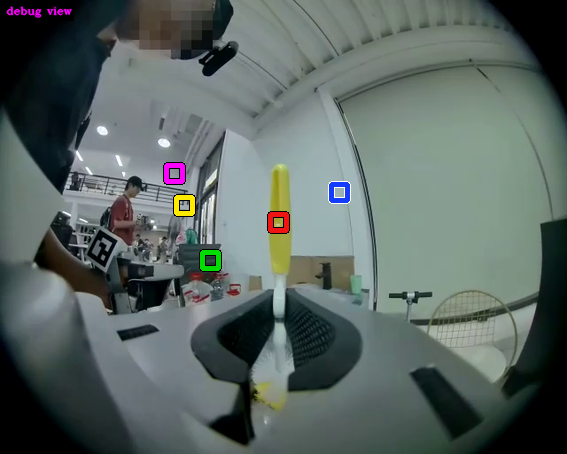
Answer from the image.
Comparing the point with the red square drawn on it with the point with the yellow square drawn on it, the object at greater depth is the point with the yellow square drawn on it.
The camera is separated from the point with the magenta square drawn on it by 15.3 feet.
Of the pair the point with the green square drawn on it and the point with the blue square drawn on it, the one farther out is the point with the green square drawn on it.
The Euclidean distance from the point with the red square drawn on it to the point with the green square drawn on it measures 5.3 feet.
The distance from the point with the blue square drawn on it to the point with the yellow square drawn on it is 20.2 feet.
